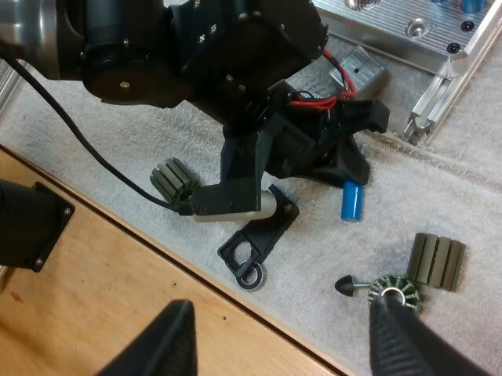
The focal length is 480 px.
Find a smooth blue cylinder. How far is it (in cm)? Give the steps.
Pixel: (353, 199)
Edge pixels: (351, 221), (354, 182)
Apparent span = sqrt((354 - 351)^2 + (221 - 182)^2) = 39 px
True span ≈ 3.7 cm
Depth = focal length * true span / apparent span = 480 * 3.7 / 39 = 45.5 cm
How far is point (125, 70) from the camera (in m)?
0.277
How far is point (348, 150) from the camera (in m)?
0.413
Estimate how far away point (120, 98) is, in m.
0.304
